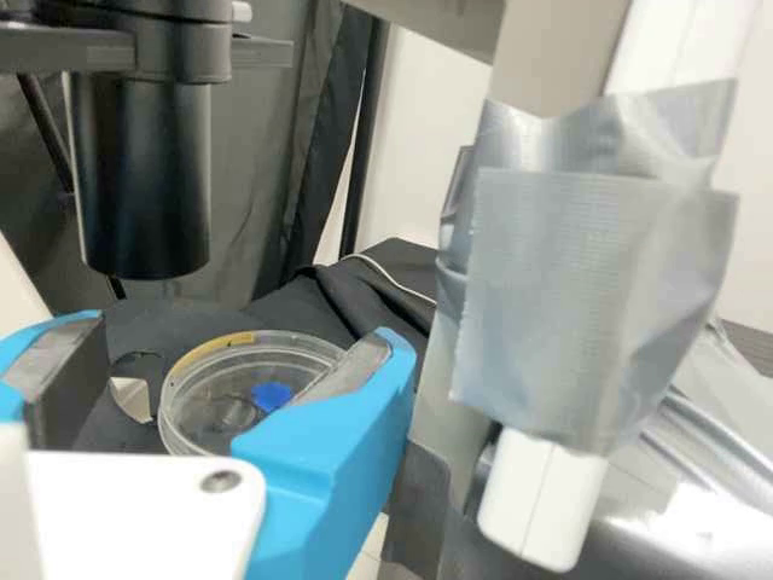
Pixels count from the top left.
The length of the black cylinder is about seven centimetres.
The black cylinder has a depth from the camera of seventeen centimetres.
